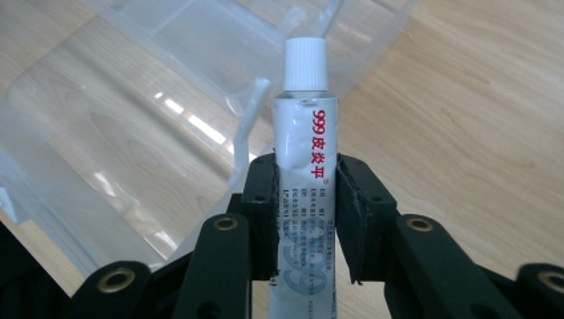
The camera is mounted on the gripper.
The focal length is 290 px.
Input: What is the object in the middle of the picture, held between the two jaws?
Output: a white squeeze tube with a cap
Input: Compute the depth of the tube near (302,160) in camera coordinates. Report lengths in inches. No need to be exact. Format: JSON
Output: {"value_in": 4}
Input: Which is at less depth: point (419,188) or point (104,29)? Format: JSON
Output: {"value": "point (419,188)"}
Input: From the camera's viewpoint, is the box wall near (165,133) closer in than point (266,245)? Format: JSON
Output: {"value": false}
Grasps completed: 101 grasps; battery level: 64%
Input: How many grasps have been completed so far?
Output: 101 grasps
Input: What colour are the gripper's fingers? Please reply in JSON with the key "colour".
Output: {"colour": "black"}
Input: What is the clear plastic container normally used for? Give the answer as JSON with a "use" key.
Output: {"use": "storing or carrying small items"}
